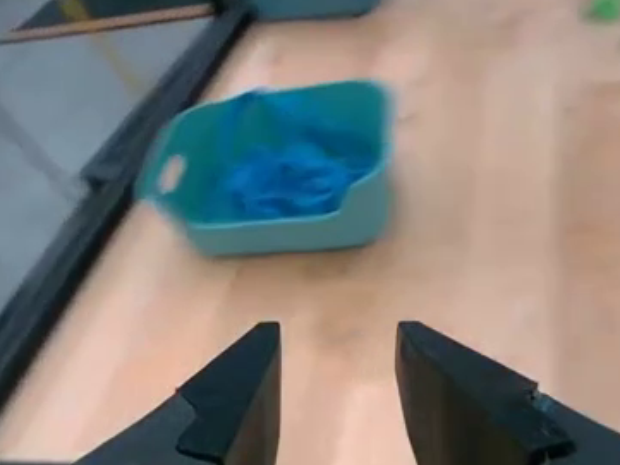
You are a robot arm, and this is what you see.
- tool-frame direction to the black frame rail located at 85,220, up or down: down
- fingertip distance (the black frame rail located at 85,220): 14.1 in
